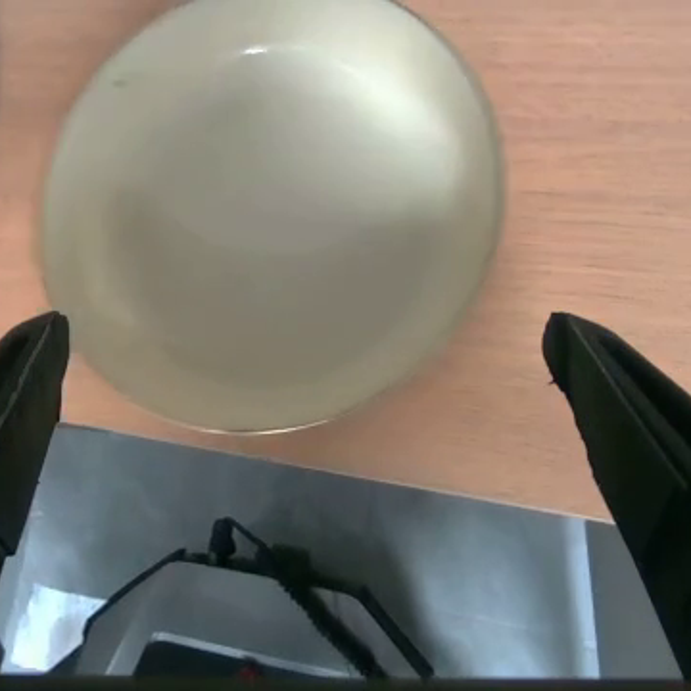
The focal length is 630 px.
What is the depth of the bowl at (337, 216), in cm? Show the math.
Real span ≈ 15.4 cm
Opposite edges: (43, 216), (501, 216)
Span in the image = 501 - 43 = 458 px
Distance from the camera = focal length · real span / span in the image = 630 · 15.4 / 458 = 21.2 cm
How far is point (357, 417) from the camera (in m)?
0.198
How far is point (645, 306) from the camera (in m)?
0.179
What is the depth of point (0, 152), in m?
0.239
